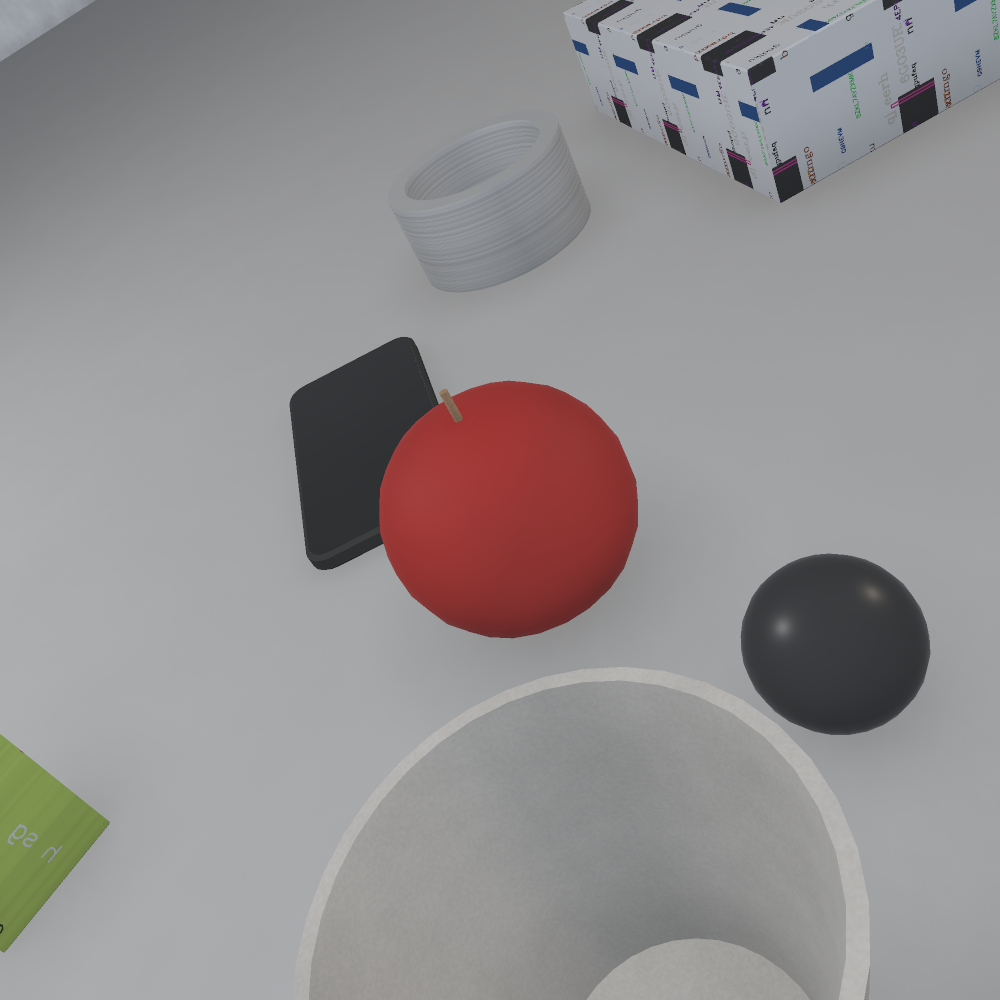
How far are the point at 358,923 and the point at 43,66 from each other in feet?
8.373

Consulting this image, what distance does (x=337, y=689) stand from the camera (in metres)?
0.324

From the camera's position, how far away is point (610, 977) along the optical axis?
0.706ft

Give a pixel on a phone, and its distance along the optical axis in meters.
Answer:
(353, 445), 0.419 meters

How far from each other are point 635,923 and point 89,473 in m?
0.418

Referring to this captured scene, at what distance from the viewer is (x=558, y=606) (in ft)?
0.895

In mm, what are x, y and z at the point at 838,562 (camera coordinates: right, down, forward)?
(78, 14, 226)

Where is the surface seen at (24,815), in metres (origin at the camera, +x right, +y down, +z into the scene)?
(-0.146, 0.097, 0.299)

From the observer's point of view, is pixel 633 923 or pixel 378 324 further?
pixel 378 324

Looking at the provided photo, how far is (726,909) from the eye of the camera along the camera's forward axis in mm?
203

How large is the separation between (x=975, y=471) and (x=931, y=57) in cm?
23.6

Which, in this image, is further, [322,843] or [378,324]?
[378,324]

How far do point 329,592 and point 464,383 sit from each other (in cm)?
12.2

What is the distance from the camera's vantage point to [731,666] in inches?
10.51

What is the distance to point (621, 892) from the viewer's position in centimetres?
20.8

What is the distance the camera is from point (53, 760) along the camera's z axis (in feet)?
1.177

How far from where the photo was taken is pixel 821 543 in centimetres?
28.6

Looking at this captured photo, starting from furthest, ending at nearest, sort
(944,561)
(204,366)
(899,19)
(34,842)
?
(204,366) → (899,19) → (34,842) → (944,561)
